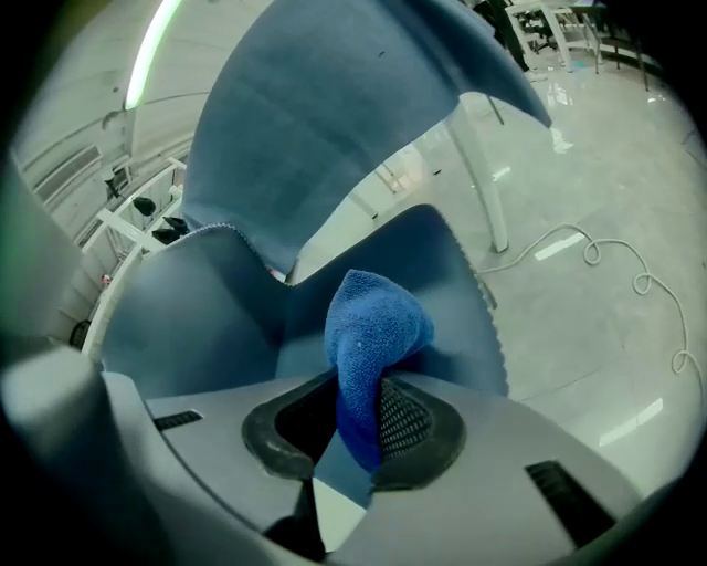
Question: How far away does the surface at column 371, row 146 sit from the point where this was shot? Say it as you would aloud.
Answer: twenty-three centimetres

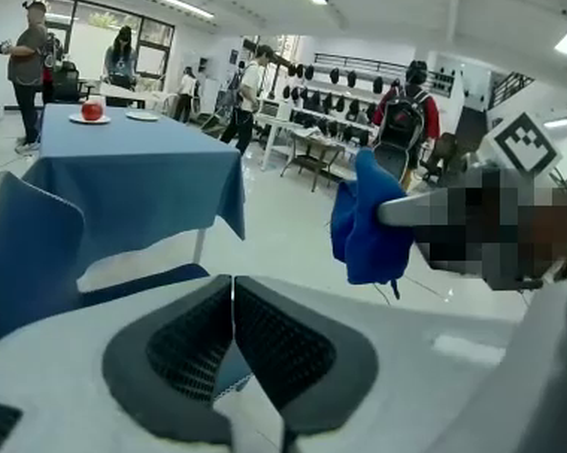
Question: How far away does the surface at column 243, row 45 sit from the point where this was shot? Say it as you would aloud.
Answer: three hundred eighty-nine centimetres

